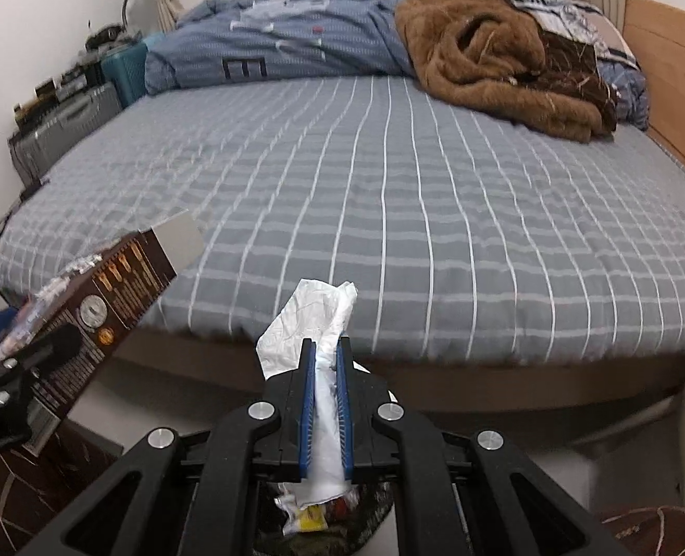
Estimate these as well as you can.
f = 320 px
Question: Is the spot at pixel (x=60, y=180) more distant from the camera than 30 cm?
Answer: yes

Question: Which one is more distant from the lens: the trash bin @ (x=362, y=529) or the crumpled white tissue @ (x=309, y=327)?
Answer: the trash bin

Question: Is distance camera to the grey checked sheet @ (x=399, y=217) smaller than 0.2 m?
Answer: no

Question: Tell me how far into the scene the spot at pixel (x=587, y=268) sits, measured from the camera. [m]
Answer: 0.308 m

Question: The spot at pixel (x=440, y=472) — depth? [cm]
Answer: 5.5 cm

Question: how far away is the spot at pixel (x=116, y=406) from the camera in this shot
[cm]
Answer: 72.0 cm

